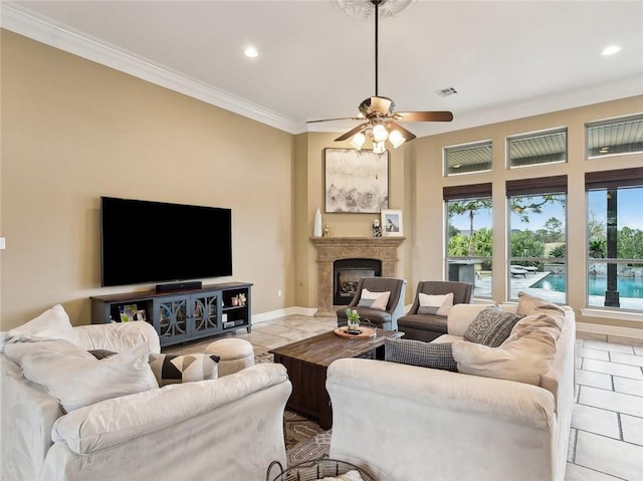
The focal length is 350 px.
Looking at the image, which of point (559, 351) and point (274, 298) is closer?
point (559, 351)

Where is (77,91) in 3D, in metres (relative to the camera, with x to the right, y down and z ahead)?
(-2.72, -1.66, 3.92)

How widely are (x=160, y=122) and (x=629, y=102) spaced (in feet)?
21.3

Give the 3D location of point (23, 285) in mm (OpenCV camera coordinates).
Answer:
(-2985, 453, 3512)

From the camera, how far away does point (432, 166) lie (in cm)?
667

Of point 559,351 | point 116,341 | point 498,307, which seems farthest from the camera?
point 498,307

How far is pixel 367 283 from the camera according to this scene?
16.5ft

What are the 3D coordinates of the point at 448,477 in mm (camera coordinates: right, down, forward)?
(531, 990, 1463)

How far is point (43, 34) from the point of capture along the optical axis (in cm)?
365

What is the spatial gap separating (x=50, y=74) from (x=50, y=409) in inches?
153

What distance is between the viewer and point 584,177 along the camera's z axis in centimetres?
522

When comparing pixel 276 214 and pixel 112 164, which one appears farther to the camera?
pixel 276 214

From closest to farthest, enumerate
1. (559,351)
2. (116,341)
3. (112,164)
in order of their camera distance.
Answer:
(559,351)
(116,341)
(112,164)

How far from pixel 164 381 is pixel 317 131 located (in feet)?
18.5

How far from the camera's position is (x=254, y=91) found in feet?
17.3

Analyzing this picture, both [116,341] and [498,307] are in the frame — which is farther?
[498,307]

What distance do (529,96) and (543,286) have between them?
2.99 metres

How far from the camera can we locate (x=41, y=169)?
365 centimetres

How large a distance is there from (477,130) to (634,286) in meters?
3.32

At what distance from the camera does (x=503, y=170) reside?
5910mm

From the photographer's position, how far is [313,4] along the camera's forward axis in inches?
130

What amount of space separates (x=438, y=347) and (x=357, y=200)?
4.99 m

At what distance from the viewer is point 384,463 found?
5.31ft
